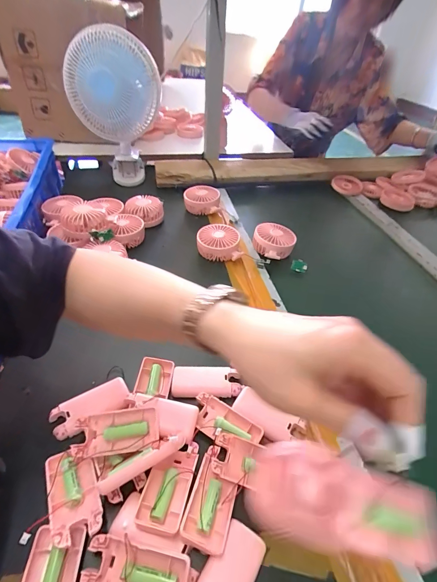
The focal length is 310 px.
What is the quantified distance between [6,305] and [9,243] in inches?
2.09

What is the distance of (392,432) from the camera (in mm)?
179

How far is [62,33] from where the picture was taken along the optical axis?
769mm

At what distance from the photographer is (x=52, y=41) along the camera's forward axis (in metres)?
0.77

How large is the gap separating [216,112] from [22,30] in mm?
504

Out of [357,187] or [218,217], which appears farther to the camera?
[357,187]

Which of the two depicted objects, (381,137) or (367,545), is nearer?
(367,545)

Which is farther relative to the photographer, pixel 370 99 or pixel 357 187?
pixel 370 99

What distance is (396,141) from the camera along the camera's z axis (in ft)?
3.40

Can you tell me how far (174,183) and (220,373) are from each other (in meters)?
0.58

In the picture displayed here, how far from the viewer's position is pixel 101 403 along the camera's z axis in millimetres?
398

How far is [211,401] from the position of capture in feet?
1.35

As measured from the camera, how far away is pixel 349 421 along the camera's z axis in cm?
18.2

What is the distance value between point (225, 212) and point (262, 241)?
168 millimetres

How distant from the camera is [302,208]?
2.833ft

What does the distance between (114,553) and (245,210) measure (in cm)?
78.9

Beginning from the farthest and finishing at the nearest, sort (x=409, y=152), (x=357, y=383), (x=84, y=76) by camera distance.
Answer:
(x=409, y=152) > (x=84, y=76) > (x=357, y=383)

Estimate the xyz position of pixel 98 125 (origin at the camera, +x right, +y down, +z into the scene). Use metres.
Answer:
(-0.283, -0.389, 0.728)

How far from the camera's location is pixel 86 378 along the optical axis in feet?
1.77

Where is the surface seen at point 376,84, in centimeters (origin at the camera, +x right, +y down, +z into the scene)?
(51.1, -66.7, 99.9)

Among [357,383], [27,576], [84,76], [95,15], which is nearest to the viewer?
[357,383]

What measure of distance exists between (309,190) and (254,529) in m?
0.82

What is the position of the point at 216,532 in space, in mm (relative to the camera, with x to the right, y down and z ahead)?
(-2, 236, 302)
